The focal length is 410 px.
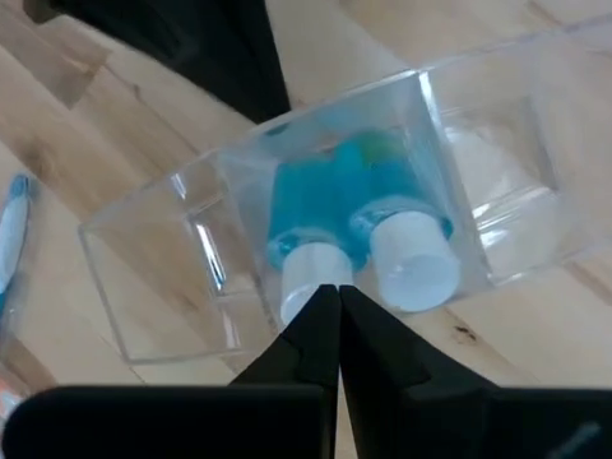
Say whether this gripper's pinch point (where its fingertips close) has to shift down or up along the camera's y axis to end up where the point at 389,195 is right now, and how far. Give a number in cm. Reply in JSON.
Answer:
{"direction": "up", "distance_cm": 3.0}

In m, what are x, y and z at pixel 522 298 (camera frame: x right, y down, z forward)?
(0.101, 0.033, 0.195)

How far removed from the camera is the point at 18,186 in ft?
0.76

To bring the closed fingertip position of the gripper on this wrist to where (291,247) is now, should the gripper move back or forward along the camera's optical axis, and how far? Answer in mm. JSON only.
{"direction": "forward", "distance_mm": 25}

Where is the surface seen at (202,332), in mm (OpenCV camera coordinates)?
(-57, 56, 225)

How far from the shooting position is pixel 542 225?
19.0 cm

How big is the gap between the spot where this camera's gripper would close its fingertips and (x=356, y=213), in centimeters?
3.4

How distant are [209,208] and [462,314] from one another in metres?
0.14

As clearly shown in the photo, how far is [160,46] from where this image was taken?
126mm

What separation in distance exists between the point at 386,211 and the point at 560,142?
0.11m

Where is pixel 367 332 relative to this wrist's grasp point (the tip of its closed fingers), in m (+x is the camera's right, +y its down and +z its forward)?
(0.003, 0.000, -0.032)

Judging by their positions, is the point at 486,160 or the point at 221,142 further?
the point at 221,142

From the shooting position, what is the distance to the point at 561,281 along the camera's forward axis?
0.19 meters

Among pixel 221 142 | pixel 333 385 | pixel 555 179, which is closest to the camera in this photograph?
pixel 333 385

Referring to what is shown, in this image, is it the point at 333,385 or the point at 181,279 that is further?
the point at 181,279

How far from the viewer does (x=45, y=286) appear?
0.24m

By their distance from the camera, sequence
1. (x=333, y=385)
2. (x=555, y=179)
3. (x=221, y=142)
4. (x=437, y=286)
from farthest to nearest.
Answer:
(x=221, y=142) > (x=555, y=179) > (x=437, y=286) > (x=333, y=385)

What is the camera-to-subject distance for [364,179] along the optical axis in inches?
5.59

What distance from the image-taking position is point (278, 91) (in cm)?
13.5

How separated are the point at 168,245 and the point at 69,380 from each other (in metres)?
0.11

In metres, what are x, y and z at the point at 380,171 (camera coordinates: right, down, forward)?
(0.026, -0.020, 0.145)

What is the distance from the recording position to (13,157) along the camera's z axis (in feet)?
0.77

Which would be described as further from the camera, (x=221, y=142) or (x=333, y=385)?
(x=221, y=142)

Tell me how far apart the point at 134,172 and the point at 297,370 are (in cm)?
19.2

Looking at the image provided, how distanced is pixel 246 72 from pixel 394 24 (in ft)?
0.33

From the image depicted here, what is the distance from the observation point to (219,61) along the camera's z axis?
0.396 feet

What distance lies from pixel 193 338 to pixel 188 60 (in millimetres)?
153
